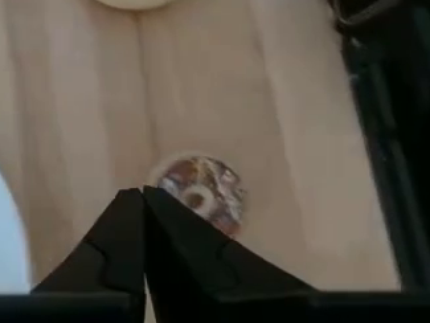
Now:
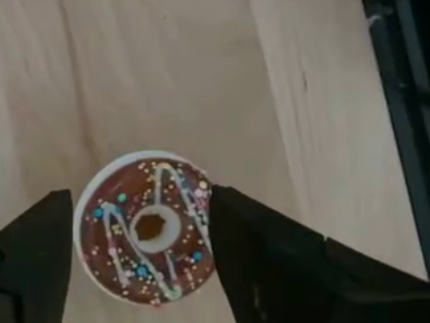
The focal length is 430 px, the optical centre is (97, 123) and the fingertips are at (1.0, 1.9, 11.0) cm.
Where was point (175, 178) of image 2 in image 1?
[210, 167]
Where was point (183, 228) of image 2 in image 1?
[215, 200]
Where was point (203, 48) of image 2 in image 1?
[232, 89]
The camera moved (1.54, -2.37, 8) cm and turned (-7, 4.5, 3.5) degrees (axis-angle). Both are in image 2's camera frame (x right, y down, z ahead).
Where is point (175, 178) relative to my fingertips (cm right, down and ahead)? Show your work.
Same point in image 1: (210, 167)
Lens distortion: small
Corrected for the turn = (210, 167) rotated by (7, -4.5, -3.5) degrees = (175, 108)
Shift in y = 108 − 178 = -70 px
Pixels from centre = 108 − 123 = -15 px
Depth = (focal length × move down − pixels from centre × move ahead) ÷ shift = (430 × (-2.37) − (-15) × 8) ÷ (-70) = (-1019.1 − (-120)) ÷ (-70) = -899.1 ÷ (-70) = 12.8 cm
Right of the camera = (x − centre x) × depth ÷ focal length = (175 − 97) × 12.8 ÷ 430 = 2.3 cm
Down from the camera = (y − centre y) × depth ÷ focal length = (178 − 123) × 12.8 ÷ 430 = 1.6 cm
Offset = (right, down, depth) − fingertips = (2.3, 1.6, 12.8) − (1.0, 1.9, 11.0) = (1.3, -0.3, 1.8) cm
Would the fingertips close on that exact spot? no
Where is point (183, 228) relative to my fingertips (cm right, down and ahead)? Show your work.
Same point in image 1: (215, 200)
Lens distortion: small
Corrected for the turn = (215, 200) rotated by (7, -4.5, -3.5) degrees = (181, 140)
Shift in y = 140 − 228 = -88 px
Pixels from centre = 140 − 123 = 17 px
Depth = (focal length × move down − pixels from centre × move ahead) ÷ shift = (430 × (-2.37) − 17 × 8) ÷ (-88) = (-1019.1 − 136) ÷ (-88) = -1155.1 ÷ (-88) = 13.1 cm
Right of the camera = (x − centre x) × depth ÷ focal length = (183 − 97) × 13.1 ÷ 430 = 2.6 cm
Down from the camera = (y − centre y) × depth ÷ focal length = (228 − 123) × 13.1 ÷ 430 = 3.2 cm
Offset = (right, down, depth) − fingertips = (2.6, 3.2, 13.1) − (1.0, 1.9, 11.0) = (1.6, 1.3, 2.1) cm
Would the fingertips close on that exact spot? no
